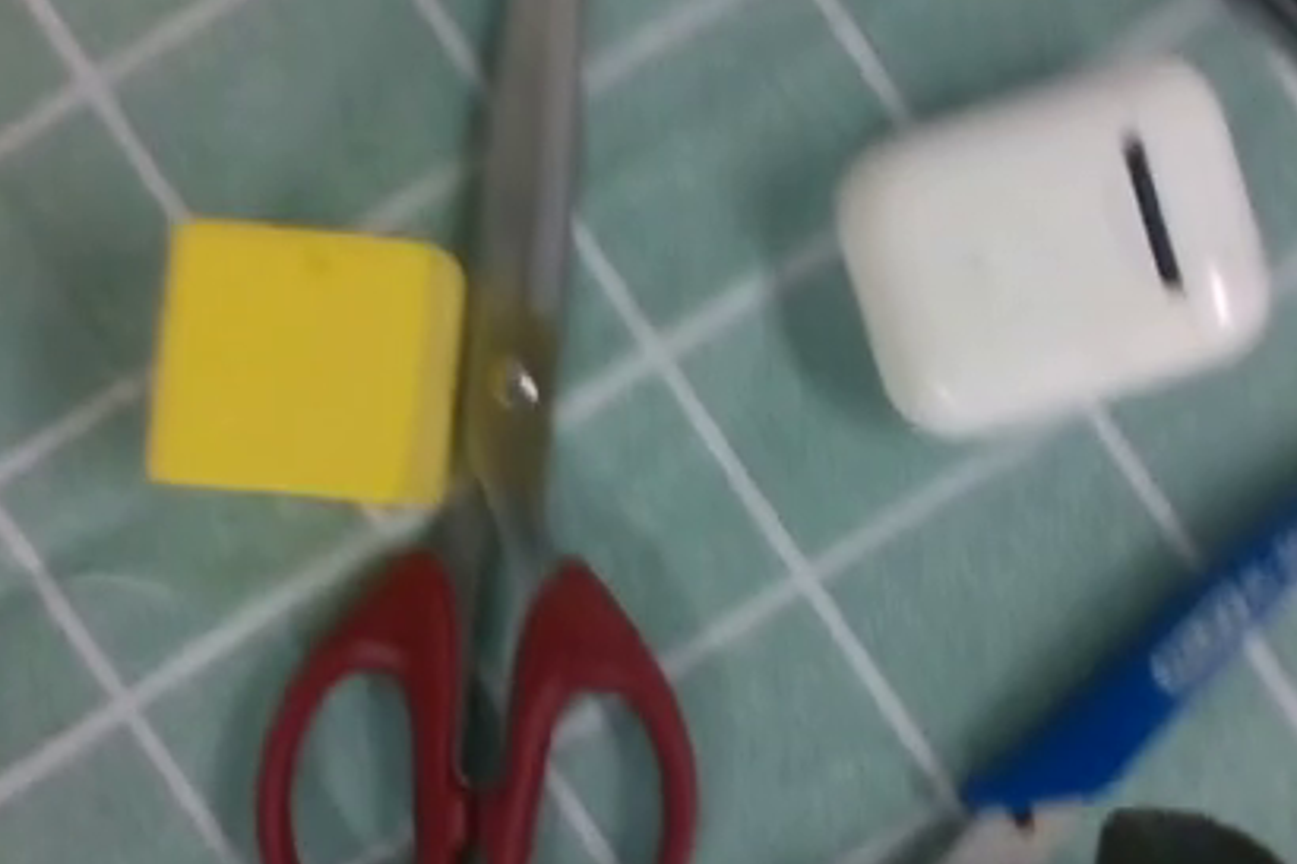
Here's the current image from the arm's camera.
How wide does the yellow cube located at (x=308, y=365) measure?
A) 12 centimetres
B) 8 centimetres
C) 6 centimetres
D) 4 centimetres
D
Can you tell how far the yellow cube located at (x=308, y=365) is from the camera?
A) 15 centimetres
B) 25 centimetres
B
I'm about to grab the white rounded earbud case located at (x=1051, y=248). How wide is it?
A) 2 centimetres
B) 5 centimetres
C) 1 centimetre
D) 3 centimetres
B
